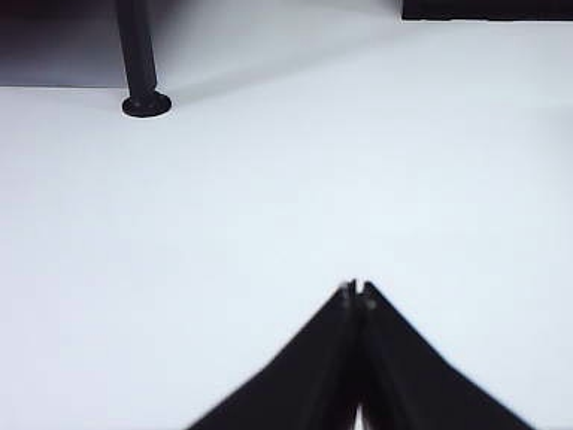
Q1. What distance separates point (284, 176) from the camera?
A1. 14.5 inches.

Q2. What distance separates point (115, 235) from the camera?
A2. 13.2 inches.

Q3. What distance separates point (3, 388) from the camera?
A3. 10.5 inches.

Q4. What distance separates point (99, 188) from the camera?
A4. 14.4 inches.

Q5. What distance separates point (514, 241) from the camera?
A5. 12.5 inches.

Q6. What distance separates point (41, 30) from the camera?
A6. 21.1 inches.

